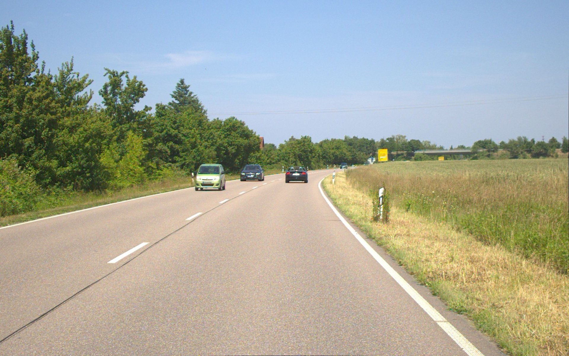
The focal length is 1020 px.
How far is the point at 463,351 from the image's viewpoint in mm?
8360

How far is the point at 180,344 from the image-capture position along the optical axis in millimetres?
8675

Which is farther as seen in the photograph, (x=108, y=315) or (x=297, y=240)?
(x=297, y=240)

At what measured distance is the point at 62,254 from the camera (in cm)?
1685

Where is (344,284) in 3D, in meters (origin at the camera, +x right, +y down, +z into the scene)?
(0.80, 1.41, 13.14)

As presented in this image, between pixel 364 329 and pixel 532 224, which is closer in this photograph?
pixel 364 329

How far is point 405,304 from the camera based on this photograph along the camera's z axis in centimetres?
1117

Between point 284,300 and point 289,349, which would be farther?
point 284,300

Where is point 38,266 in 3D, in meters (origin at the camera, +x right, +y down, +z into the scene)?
(-3.59, 1.35, 14.95)

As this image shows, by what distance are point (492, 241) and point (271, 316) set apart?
10.5 m

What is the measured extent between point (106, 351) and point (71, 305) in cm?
278

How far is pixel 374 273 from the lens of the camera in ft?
46.9

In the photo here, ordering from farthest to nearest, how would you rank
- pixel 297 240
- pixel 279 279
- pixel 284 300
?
pixel 297 240
pixel 279 279
pixel 284 300

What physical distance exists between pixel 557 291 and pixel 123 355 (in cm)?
615

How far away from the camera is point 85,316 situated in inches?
398

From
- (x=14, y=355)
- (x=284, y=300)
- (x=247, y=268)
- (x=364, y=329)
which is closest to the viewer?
(x=14, y=355)

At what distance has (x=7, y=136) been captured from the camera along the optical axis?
41939 millimetres

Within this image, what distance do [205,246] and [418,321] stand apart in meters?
9.25

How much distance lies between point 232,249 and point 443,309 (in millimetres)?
7674

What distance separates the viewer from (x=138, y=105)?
7287cm

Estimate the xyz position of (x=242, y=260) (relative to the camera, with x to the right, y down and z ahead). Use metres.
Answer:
(-0.64, 1.35, 16.01)

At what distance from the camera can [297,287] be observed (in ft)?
41.6

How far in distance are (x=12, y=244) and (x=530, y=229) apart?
30.7 ft
